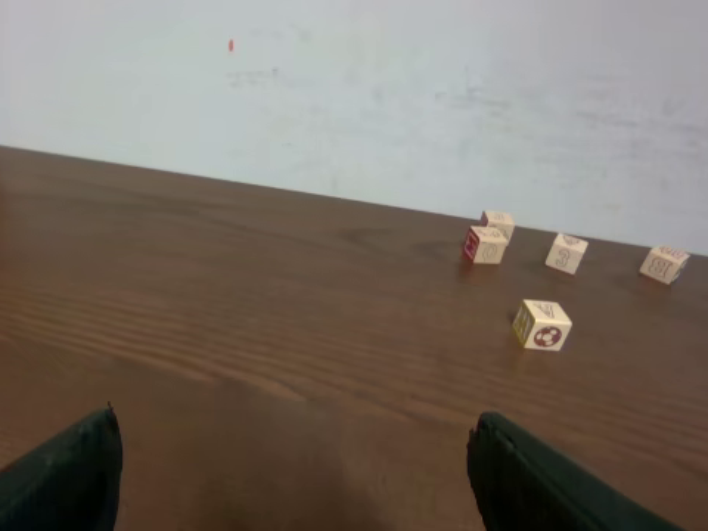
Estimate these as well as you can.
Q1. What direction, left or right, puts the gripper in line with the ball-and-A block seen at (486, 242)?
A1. Right for the ball-and-A block seen at (486, 242).

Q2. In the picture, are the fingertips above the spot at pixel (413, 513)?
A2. Yes.

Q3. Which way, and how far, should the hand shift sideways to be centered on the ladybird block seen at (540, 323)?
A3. About 0.19 metres right.

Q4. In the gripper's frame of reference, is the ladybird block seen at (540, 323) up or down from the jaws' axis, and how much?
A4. Shift 0.13 metres down.

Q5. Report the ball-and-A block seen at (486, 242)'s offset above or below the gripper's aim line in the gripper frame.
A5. It's 0.12 metres down in the gripper's frame.

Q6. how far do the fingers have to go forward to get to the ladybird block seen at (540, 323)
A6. That'd be 0.25 metres.

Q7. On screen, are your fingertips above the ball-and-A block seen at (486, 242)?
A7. No.

